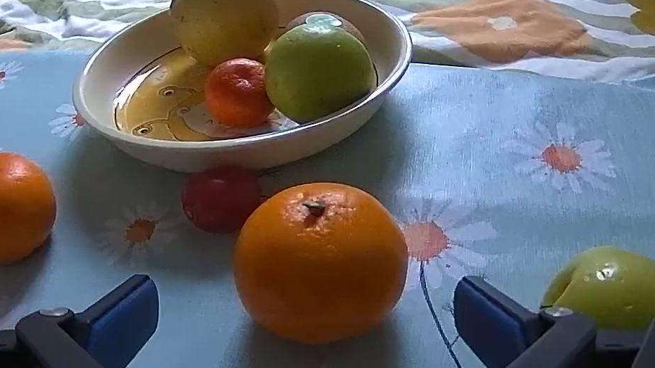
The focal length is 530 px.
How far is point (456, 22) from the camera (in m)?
0.79
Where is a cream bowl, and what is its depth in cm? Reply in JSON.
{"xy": [144, 41], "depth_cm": 35.6}
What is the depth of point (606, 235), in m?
0.21
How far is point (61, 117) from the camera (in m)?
0.33
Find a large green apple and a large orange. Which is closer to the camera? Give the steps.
Large green apple: at (621, 289), depth ≈ 13.4 cm
Large orange: at (320, 260), depth ≈ 16.4 cm
Depths: 13.4 < 16.4
Answer: large green apple
